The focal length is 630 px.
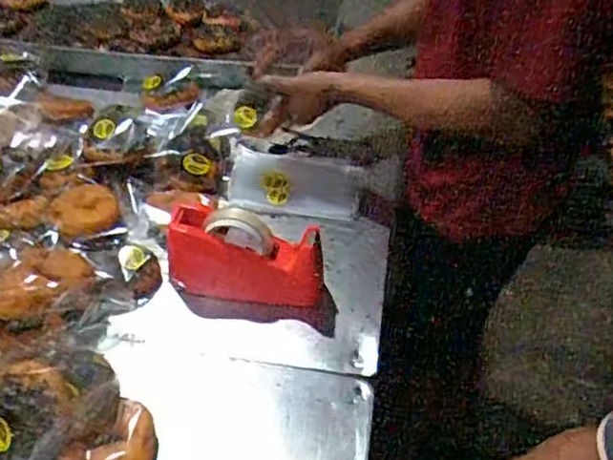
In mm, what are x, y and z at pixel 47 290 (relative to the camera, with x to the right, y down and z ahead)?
(-297, 70, 720)

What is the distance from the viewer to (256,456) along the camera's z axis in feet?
2.223

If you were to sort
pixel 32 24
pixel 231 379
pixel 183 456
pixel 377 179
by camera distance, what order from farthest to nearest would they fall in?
pixel 32 24
pixel 377 179
pixel 231 379
pixel 183 456

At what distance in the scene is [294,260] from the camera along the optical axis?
2.599ft

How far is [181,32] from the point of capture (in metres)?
1.315

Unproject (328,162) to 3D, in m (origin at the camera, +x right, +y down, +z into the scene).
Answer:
(0.036, -0.109, 1.017)

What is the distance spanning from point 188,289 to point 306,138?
0.392 m

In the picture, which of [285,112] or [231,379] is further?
[285,112]

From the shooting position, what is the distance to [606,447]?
42.4 centimetres

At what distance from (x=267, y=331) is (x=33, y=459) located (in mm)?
301

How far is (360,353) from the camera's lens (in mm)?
775

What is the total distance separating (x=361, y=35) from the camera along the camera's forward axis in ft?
3.417

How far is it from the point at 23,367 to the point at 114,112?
1.999 ft

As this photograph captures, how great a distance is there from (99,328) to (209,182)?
0.301 meters

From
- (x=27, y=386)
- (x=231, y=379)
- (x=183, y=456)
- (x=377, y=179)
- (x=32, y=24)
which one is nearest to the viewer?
(x=27, y=386)

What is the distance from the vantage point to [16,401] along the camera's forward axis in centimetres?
61.1

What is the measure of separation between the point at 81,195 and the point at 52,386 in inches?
12.71

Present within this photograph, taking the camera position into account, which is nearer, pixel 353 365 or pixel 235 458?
pixel 235 458

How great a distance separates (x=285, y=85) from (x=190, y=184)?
0.208m

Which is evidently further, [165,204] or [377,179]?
[377,179]

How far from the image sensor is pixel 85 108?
1.084 metres

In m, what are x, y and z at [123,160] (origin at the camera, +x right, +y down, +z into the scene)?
(-0.270, -0.102, 0.928)

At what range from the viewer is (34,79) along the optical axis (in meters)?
1.098
